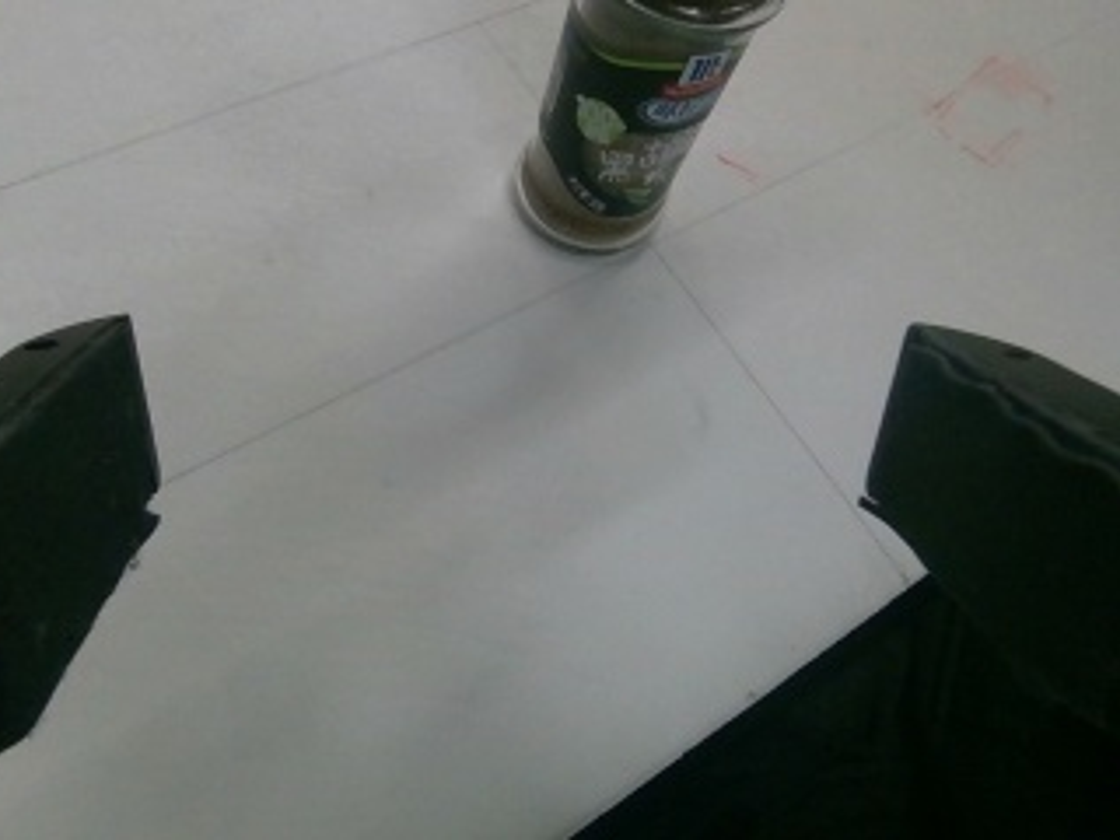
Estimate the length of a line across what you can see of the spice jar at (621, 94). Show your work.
Physical span ≈ 3.5 cm
Edge pixels: (556, 56), (695, 138)
Apparent span = sqrt((695 - 556)^2 + (138 - 56)^2) = 161 px
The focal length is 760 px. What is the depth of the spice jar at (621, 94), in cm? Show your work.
Distance from the camera = focal length * physical span / apparent span = 760 * 3.5 / 161 = 16.5 cm
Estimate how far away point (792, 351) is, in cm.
20.1
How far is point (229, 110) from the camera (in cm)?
21.2
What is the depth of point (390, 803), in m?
0.15
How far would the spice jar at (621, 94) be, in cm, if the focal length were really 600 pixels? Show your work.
Distance from the camera = focal length * physical span / apparent span = 600 * 3.5 / 161 = 13.0 cm
